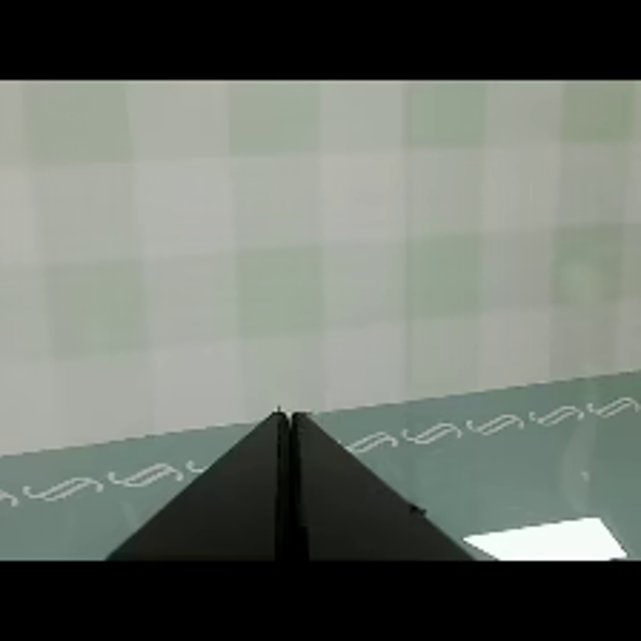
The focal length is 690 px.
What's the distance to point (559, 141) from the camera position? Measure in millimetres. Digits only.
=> 327
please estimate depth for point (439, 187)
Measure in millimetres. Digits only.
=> 316
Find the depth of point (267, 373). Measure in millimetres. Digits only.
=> 314
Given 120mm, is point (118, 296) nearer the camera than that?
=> no
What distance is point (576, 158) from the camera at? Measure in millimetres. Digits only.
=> 331
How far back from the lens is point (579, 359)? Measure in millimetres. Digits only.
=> 356
